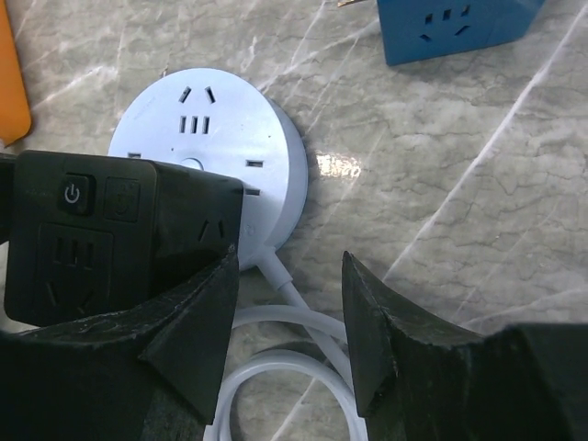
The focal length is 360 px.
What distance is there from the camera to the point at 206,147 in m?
0.166

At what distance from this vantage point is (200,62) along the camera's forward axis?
203 millimetres

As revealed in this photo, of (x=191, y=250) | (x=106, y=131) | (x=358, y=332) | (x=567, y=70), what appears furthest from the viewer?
(x=106, y=131)

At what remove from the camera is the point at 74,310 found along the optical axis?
0.114 meters

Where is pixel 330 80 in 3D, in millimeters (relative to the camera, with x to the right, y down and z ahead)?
(15, -69, 182)

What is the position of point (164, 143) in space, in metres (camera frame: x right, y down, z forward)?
(-0.065, -0.036, 0.172)

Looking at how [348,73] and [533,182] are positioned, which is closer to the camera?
[533,182]

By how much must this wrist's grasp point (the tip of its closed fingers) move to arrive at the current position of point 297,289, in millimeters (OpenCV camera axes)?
(3, 18, 35)

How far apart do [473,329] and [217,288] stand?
116 mm

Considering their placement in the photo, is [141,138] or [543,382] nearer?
[543,382]

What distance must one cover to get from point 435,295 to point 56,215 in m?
0.154

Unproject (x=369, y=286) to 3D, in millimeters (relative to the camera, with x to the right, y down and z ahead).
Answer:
(20, 20, 107)

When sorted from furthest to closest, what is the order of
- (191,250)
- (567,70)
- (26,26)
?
(26,26), (567,70), (191,250)

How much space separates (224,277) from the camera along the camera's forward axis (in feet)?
0.421

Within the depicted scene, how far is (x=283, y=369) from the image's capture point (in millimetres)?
186

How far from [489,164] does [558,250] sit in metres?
0.046

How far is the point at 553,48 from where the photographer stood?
0.505 ft

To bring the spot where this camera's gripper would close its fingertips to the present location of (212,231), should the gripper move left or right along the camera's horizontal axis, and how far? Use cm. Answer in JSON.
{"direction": "left", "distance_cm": 2.9}

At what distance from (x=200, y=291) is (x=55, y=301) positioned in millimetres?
53

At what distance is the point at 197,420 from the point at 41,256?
0.241ft

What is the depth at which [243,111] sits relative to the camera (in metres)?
0.162

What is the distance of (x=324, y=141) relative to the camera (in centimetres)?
18.2

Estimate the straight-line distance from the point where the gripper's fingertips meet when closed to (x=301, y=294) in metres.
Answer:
0.041

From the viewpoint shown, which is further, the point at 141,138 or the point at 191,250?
the point at 141,138

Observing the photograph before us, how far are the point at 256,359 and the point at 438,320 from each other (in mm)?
124

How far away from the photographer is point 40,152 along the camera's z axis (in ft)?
0.385

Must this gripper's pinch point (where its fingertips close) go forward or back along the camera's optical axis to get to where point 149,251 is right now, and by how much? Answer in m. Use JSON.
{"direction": "back", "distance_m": 0.042}
